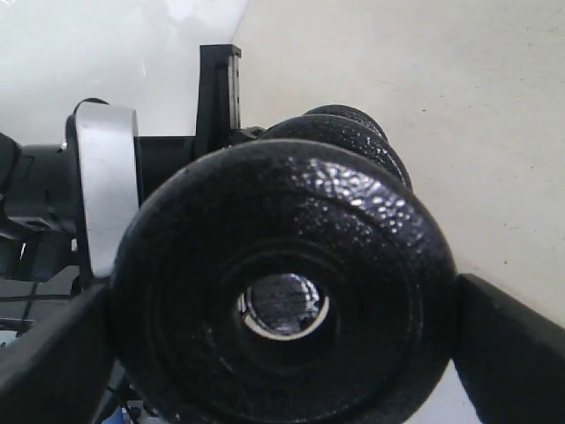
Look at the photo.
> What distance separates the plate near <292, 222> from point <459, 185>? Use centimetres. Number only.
27.9
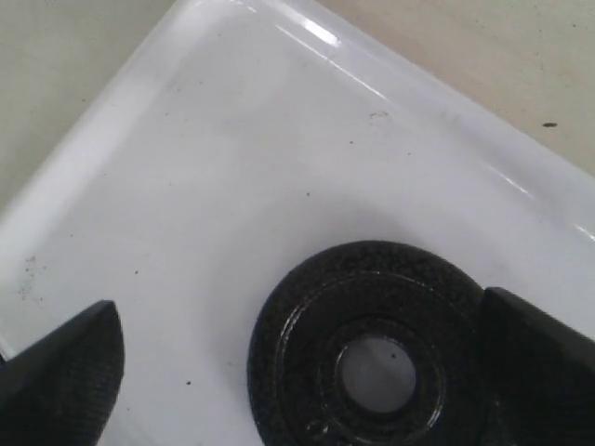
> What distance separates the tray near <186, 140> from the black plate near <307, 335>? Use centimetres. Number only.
9.9
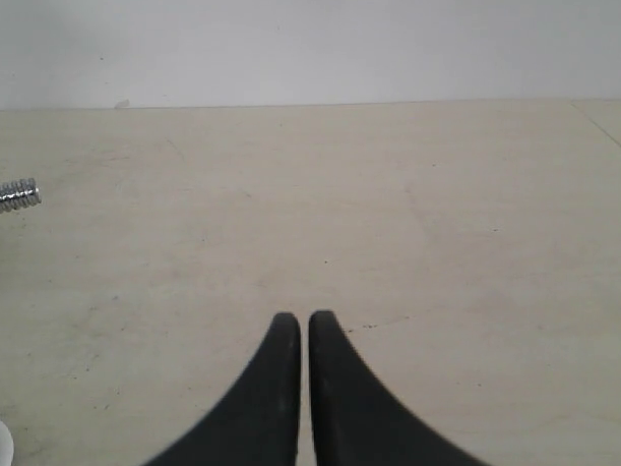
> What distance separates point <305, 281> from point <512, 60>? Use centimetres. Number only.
42.5
